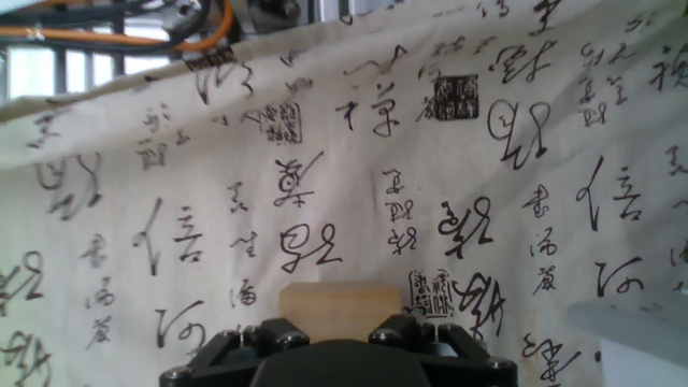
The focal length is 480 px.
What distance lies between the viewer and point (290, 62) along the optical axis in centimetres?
28.2

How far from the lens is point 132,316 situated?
319 mm

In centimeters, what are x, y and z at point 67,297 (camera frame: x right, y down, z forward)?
(-18.3, 7.1, 31.9)

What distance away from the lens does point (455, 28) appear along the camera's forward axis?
286mm

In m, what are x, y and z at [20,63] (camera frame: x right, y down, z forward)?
(-0.223, -0.085, 0.332)

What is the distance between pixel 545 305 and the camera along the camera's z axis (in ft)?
1.060

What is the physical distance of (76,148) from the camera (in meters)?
0.288

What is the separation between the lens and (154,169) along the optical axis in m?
0.328

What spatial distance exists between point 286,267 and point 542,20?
0.221 metres

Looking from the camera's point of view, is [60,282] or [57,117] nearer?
[57,117]

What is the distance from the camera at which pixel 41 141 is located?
28.5 centimetres

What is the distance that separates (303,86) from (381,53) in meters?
0.050

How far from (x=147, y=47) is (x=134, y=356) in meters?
0.206

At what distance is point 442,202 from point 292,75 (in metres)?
0.128

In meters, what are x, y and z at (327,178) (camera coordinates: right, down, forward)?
(-0.013, -0.007, 0.328)

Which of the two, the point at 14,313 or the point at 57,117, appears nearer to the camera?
the point at 57,117

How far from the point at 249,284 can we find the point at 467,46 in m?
0.205

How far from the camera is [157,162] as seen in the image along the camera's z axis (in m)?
0.328

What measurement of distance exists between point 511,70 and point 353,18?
114 mm

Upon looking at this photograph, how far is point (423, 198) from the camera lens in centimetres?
32.5
